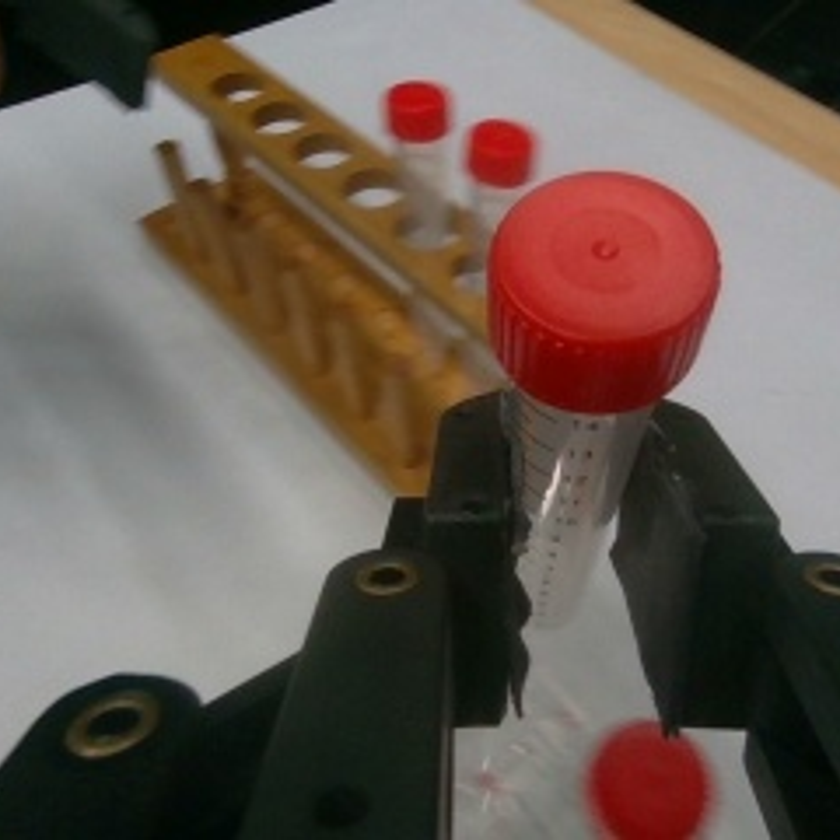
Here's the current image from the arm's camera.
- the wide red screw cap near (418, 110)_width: 1.8 centimeters
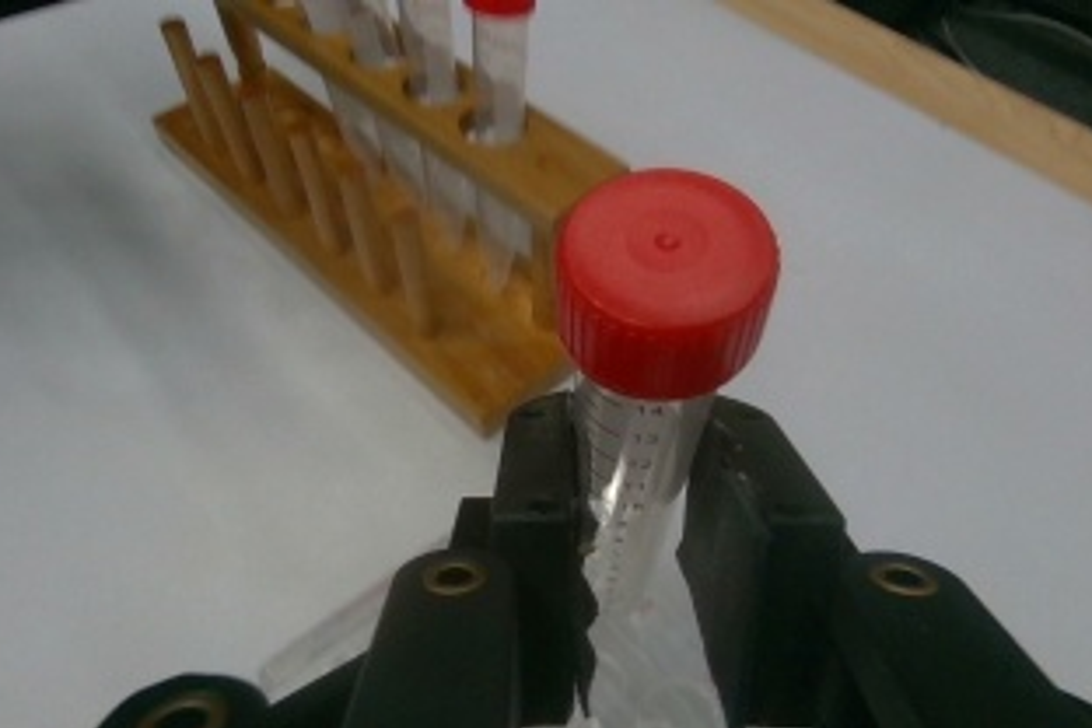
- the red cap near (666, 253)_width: 1.6 centimeters
